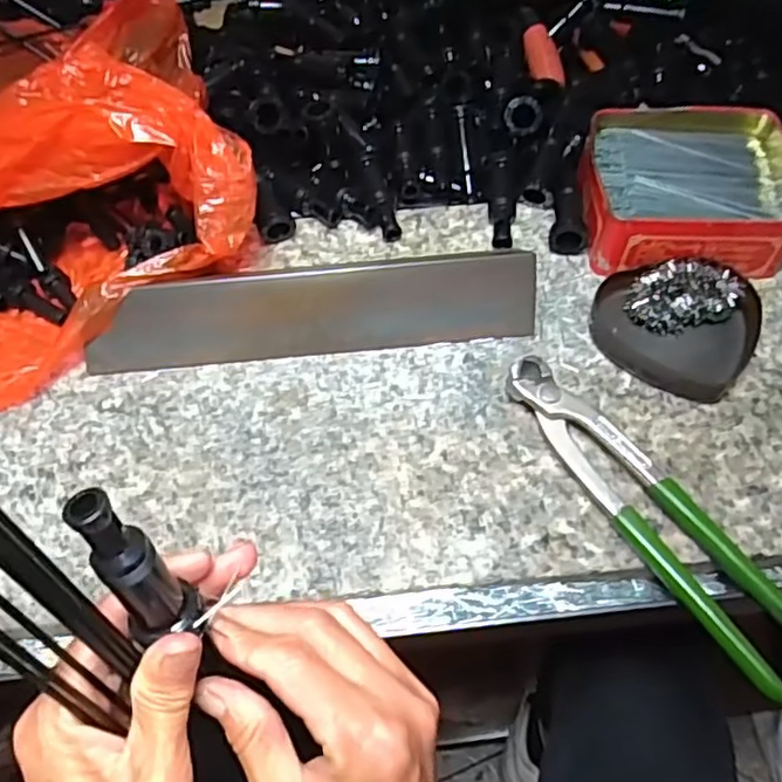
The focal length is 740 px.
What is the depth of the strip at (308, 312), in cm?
44.2
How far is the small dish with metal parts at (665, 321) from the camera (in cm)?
44.0
